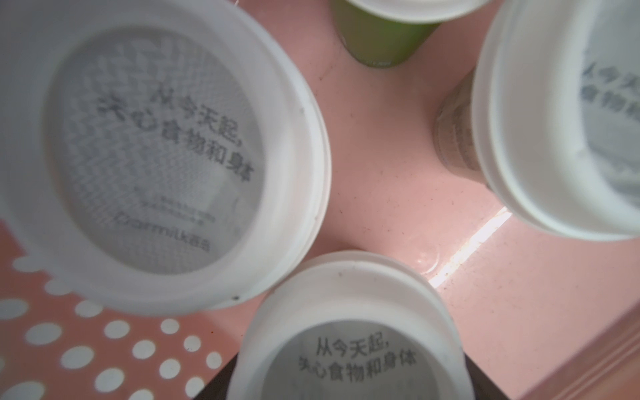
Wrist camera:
> How much do the fingers need to go left or right to get in line with the pink basket @ (x=381, y=166), in inches?
Right 1 inch
> Report the distance the pink basket @ (x=381, y=166) lies ahead of the fingertips along the gripper's heading. (in inches)
2 inches
> Q: Based on the wrist camera image, which vertical direction must the end effector shift to point directly at the pink basket @ (x=381, y=166)?
Up
